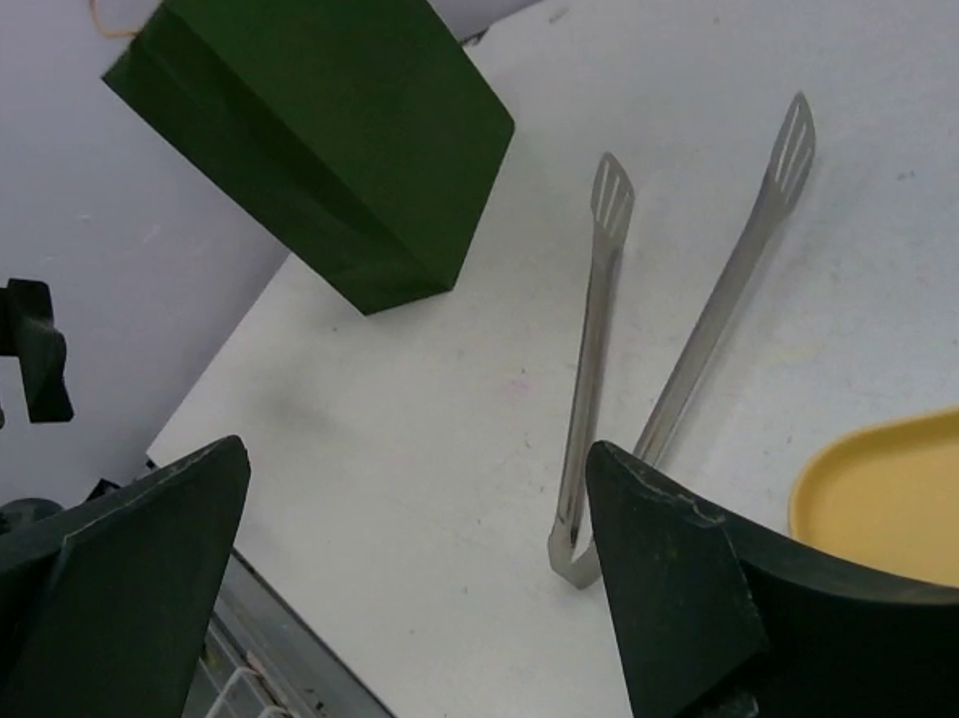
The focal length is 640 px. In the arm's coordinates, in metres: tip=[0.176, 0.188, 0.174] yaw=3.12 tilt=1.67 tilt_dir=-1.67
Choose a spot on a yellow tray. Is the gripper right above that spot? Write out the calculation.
Yellow tray: pixel (874, 502)
Where the gripper would land: (694, 676)
Offset right in the image: about 0.082 m
Offset up in the image: about 0.039 m
Image right, in the arm's axes = (cos(yaw), sin(yaw)) = (cos(3.12), sin(3.12)) = (-1.000, 0.022)
Image up, in the arm's axes = (-sin(yaw), cos(yaw)) = (-0.022, -1.000)
Move = offset right * image right + offset up * image up = 0.082 * (-1.000, 0.022) + 0.039 * (-0.022, -1.000) = (-0.083, -0.037) m
Target = tip + move = (0.176, 0.188) + (-0.083, -0.037) = (0.093, 0.151) m
Distance to move = sqrt((-0.083)^2 + (-0.037)^2) = 0.091 m
Lined up (within 0.02 m)? 0.091 >= 0.02, so no
